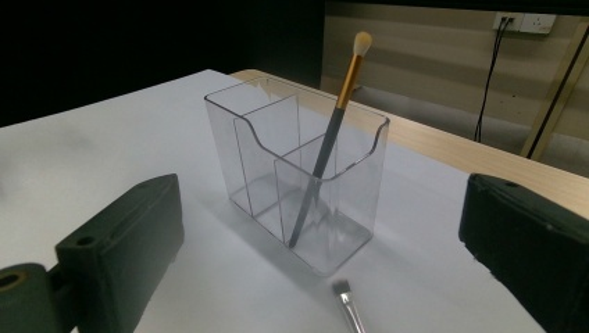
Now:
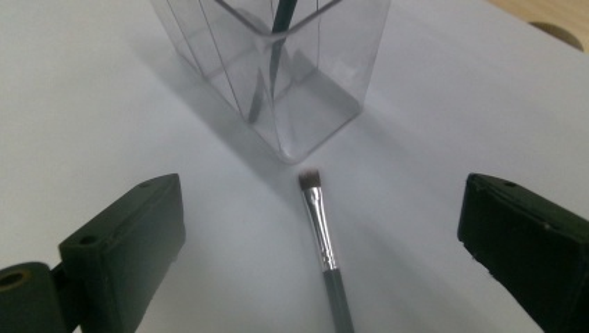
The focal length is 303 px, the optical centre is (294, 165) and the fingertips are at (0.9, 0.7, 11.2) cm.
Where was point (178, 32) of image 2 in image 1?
[240, 180]
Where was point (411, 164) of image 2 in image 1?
[418, 273]
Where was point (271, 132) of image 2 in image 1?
[308, 252]
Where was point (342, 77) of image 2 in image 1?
[355, 215]
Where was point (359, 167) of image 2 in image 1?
[378, 277]
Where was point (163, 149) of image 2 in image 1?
[219, 268]
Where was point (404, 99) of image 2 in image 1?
[402, 228]
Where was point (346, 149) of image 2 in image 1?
[365, 264]
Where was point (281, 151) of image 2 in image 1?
[316, 268]
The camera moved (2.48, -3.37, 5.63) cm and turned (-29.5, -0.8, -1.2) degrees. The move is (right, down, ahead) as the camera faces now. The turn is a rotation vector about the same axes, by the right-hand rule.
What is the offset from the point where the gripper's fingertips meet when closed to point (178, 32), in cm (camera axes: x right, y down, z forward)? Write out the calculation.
In image 1: (240, 180)
Lens distortion: small
Without the rotation = (240, 180) rotated by (29.5, 0.8, 1.2) degrees = (240, 12)
Shift in x = 240 - 178 = 62 px
Pixels from centre = 240 - 294 = -54 px
Depth = (focal length · move right - pixels from centre · move ahead) / shift = (303 · 2.48 - (-54) · 5.63) / 62 = (751.44 - (-304.02)) / 62 = 1055.46 / 62 = 17.0 cm
Right of the camera = (x - centre x) · depth / focal length = (178 - 294) · 17.0 / 303 = -6.5 cm
Down from the camera = (y - centre y) · depth / focal length = (32 - 165) · 17.0 / 303 = -7.5 cm
From the fingertips = (right, down, depth) - fingertips = (-6.5, -7.5, 17.0) - (0.9, 0.7, 11.2) = (-7.4, -8.2, 5.8) cm
Between the fingers? no
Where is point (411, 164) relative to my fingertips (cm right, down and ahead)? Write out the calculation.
In image 1: (418, 273)
Lens distortion: small
Without the rotation = (418, 273) rotated by (29.5, 0.8, 1.2) degrees = (417, 115)
Shift in y = 115 - 164 = -49 px
Pixels from centre = 115 - 165 = -50 px
Depth = (focal length · move down - pixels from centre · move ahead) / shift = (303 · (-3.37) - (-50) · 5.63) / (-49) = (-1021.11 - (-281.5)) / (-49) = -739.61 / (-49) = 15.1 cm
Right of the camera = (x - centre x) · depth / focal length = (411 - 294) · 15.1 / 303 = 5.8 cm
Down from the camera = (y - centre y) · depth / focal length = (164 - 165) · 15.1 / 303 = 0.0 cm
From the fingertips = (right, down, depth) - fingertips = (5.8, 0.0, 15.1) - (0.9, 0.7, 11.2) = (4.9, -0.7, 3.9) cm
Between the fingers? no
